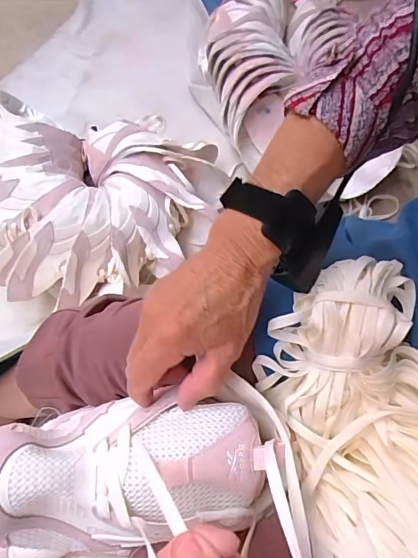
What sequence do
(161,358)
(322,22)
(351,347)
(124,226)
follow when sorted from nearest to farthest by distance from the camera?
(161,358) < (351,347) < (124,226) < (322,22)

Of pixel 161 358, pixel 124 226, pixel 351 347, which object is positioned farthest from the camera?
pixel 124 226

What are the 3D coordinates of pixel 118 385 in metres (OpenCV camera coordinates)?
(-0.078, 0.092, 0.341)

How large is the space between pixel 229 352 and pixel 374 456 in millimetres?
143

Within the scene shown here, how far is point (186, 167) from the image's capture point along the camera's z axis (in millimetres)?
745

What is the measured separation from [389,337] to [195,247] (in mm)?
481

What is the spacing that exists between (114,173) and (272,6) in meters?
0.522

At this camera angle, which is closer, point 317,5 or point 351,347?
point 351,347

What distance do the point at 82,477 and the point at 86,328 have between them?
0.136 m

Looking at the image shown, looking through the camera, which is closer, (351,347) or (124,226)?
(351,347)

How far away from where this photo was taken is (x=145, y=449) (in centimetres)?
26.5

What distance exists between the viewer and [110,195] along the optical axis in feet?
2.153

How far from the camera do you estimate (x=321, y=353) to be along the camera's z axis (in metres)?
0.306

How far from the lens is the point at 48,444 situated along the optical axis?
281 mm

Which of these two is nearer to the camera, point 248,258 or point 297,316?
point 248,258

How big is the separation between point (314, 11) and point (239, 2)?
162mm

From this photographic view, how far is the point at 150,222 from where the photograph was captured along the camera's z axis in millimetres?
651

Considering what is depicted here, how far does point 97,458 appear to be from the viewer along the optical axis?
266 mm

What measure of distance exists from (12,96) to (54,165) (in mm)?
293

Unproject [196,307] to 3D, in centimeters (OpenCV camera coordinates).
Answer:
(-0.8, 1.9, 26.1)

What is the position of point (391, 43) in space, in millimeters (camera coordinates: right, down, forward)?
(112, -144, 262)

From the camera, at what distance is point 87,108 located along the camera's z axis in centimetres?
93.3

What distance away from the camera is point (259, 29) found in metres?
0.823
